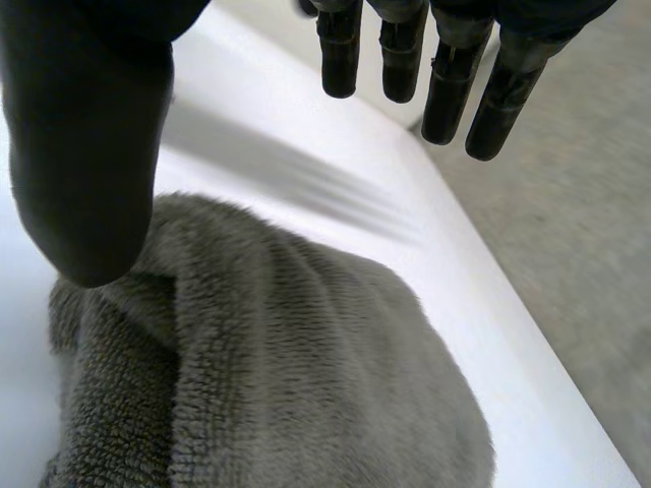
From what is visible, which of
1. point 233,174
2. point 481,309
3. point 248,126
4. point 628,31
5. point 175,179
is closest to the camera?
point 175,179

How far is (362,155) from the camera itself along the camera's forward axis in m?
0.59

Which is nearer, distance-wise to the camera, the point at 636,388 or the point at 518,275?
the point at 636,388

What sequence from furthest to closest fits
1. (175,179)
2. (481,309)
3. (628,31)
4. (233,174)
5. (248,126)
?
(628,31) > (481,309) > (248,126) > (233,174) > (175,179)

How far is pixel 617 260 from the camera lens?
58.3 centimetres

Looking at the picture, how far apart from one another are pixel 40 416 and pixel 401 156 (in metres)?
0.67

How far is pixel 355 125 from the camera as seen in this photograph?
0.66 m

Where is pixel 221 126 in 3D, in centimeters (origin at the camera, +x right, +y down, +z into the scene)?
(-9.5, -10.8, 37.7)

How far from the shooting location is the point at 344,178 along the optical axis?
0.49 m

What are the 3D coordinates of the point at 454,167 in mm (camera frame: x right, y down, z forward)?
(274, -152, 828)

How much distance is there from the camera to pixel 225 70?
0.46 m

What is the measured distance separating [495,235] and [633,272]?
0.21m

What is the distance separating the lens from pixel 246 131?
402 millimetres

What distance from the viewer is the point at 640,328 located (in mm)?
547

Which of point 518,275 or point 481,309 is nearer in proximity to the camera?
point 481,309

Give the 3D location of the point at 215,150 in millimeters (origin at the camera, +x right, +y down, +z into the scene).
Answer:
(-92, -77, 345)

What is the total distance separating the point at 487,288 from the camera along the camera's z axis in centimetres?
58.6

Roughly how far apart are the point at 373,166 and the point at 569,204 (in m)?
0.34

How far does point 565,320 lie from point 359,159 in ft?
1.33

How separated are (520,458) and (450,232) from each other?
1.151 feet

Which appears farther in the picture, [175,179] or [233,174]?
[233,174]

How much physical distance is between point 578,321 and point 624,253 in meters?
0.12

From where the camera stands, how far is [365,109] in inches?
30.09
